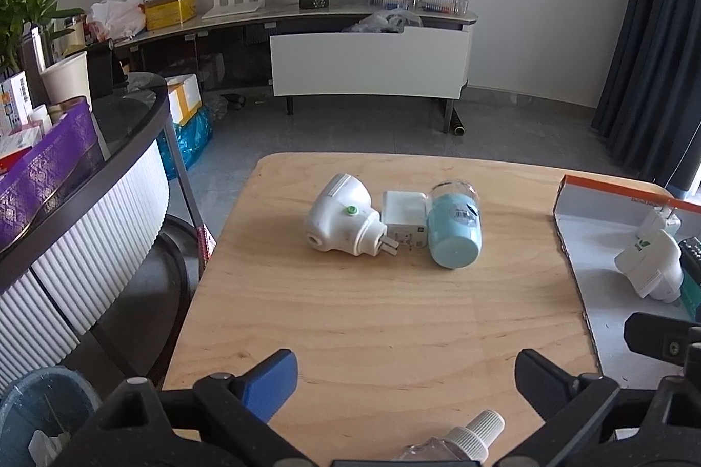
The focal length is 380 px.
Operator: In an upside-down mirrored copy of this picture, flipped only top to bottom, which half holds the white cap at pixel (461, 443): right or left?
Robot: Right
Operator: Plotting raw top-origin pixel (x, y) centers on a standard y-up chart, which point sits nearer the chart's bottom, the light blue bottle at pixel (454, 232) or the white cap at pixel (461, 443)?
Robot: The light blue bottle
Operator: The white cap at pixel (461, 443) sits toward which compass direction, east or west, if this photo was taken with the camera level and looking south?
Robot: West
